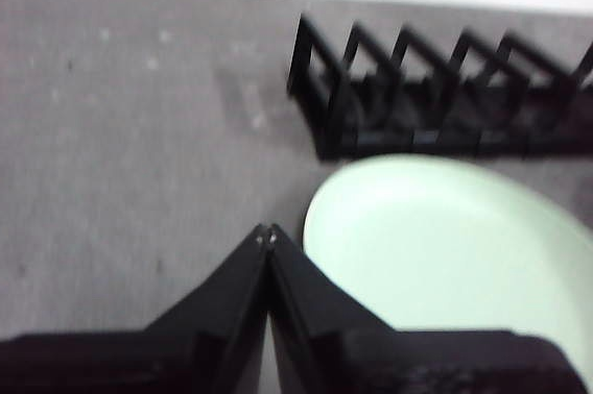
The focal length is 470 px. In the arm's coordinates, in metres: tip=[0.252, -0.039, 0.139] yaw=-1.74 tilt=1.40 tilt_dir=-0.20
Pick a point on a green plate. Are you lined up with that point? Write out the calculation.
Green plate: pixel (446, 249)
Going straight down, the gripper lands: below the image
Error right in the image ≈ 0.134 m
Error up in the image ≈ 0.131 m
Image right, in the arm's axes = (cos(yaw), sin(yaw)) = (cos(-1.74), sin(-1.74)) = (-0.168, -0.986)
Image up, in the arm's axes = (-sin(yaw), cos(yaw)) = (0.986, -0.168)
Move = error right * image right + error up * image up = 0.134 * (-0.168, -0.986) + 0.131 * (0.986, -0.168) = (0.107, -0.154) m
Goal = tip + move = (0.252, -0.039) + (0.107, -0.154) = (0.359, -0.193) m
Distance to move = sqrt(0.107^2 + (-0.154)^2) = 0.188 m
Lined up (within 0.02 m)? 0.188 >= 0.02, so no
